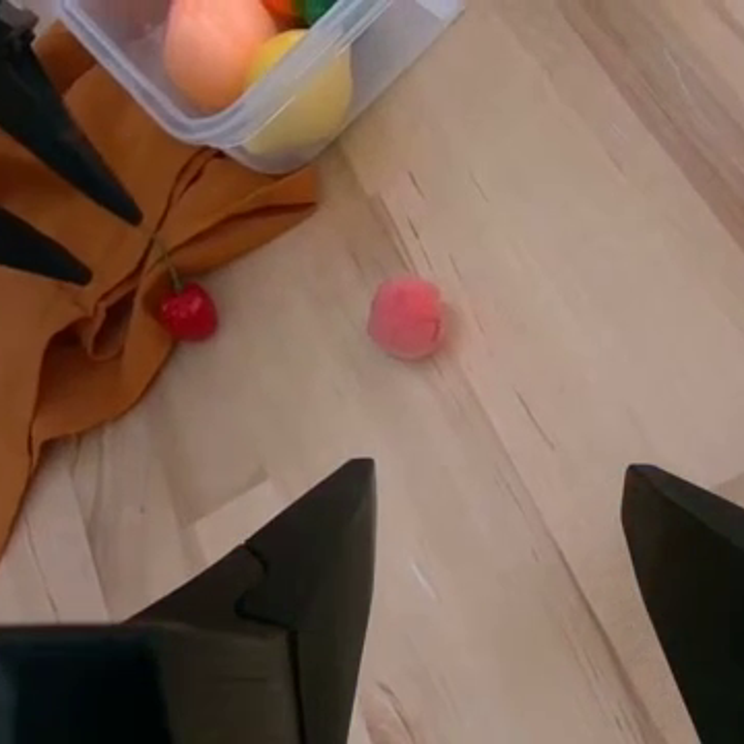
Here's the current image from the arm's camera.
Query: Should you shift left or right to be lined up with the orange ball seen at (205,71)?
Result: Left.
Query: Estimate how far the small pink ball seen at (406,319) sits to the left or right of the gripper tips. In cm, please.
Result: Left: 1.8 centimeters.
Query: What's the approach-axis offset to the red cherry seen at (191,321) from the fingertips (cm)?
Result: ~18.4 centimeters.
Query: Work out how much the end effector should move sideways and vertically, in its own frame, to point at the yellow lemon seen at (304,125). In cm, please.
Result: Left: 6.2 centimeters and up: 5.6 centimeters.
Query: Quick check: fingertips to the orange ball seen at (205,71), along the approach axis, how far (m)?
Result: ~0.223 meters.
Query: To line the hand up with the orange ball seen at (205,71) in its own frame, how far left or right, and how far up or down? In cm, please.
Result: Left: 10.6 centimeters and up: 7.8 centimeters.
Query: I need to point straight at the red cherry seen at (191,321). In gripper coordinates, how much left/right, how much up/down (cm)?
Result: Left: 11.2 centimeters and down: 2.3 centimeters.
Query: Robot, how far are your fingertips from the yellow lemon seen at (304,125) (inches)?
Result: ~8.8 inches.
